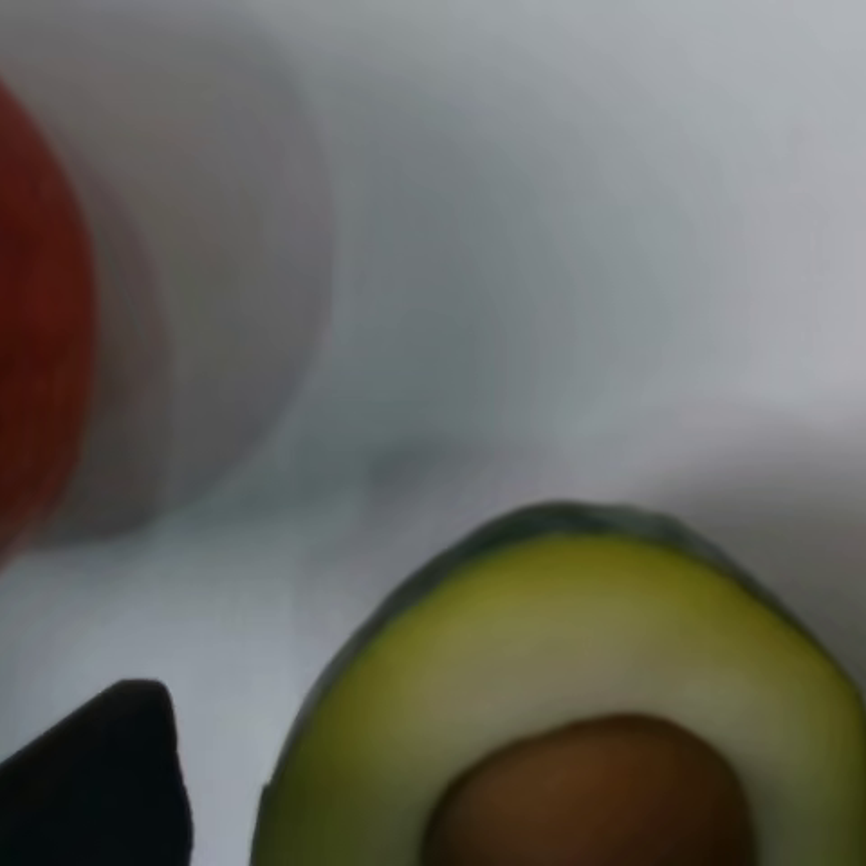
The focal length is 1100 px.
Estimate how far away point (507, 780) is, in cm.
11.1
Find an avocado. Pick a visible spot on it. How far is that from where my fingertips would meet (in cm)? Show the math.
Where the fingertips would meet: pixel (589, 708), depth: about 12.0 cm
Avocado: pixel (576, 621), depth: about 10.8 cm
Ahead = object depth - fingertip depth = 10.8 - 12.0 = -1.2 cm
Right of the fingertips: about -0.2 cm
Down from the fingertips: about -1.2 cm
Distance = sqrt(ahead^2 + right^2 + down^2) = sqrt((-1.2)^2 + (-0.2)^2 + (-1.2)^2) = 1.7 cm
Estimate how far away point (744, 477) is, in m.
0.147
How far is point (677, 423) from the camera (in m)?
0.146
